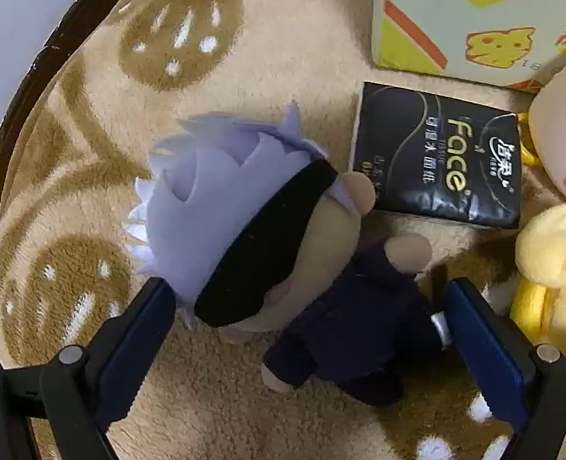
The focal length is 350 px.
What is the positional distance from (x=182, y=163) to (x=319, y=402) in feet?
0.325

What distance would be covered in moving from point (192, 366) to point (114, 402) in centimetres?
6.6

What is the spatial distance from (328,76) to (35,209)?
185 mm

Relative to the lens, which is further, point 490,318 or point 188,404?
point 188,404

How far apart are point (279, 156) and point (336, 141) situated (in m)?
0.056

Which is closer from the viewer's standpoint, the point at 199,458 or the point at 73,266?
the point at 199,458

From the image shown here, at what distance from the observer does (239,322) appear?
0.331 feet

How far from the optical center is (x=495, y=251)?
0.117 meters

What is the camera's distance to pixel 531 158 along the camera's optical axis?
0.373 ft

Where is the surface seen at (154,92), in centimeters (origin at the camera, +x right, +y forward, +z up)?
(-7.3, 17.2, 7.4)

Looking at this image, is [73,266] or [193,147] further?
[73,266]

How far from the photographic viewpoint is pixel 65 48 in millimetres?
756

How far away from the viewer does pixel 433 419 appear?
0.371ft

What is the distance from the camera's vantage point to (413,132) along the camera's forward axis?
0.352ft

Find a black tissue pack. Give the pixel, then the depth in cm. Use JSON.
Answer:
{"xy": [437, 154], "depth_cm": 10.5}

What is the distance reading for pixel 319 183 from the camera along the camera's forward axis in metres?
0.091

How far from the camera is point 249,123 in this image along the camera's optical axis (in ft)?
0.309

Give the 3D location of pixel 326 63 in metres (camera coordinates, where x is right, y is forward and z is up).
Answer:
(0.020, 0.148, 0.077)

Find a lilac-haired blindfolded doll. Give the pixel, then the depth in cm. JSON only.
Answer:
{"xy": [269, 234], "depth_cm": 8.7}
